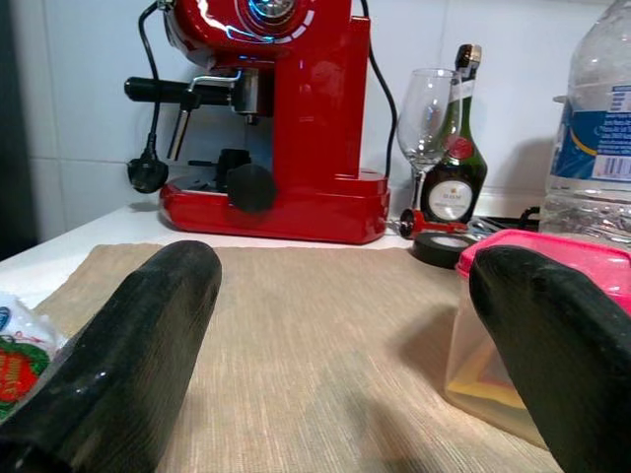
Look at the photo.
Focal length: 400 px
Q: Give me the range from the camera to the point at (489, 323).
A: 3.7in.
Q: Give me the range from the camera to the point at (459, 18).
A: 23.4in.
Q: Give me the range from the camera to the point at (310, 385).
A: 7.2in.
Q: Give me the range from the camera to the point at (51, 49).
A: 22.4in.
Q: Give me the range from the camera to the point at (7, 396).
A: 5.0in.
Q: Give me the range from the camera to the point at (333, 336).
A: 9.0in.
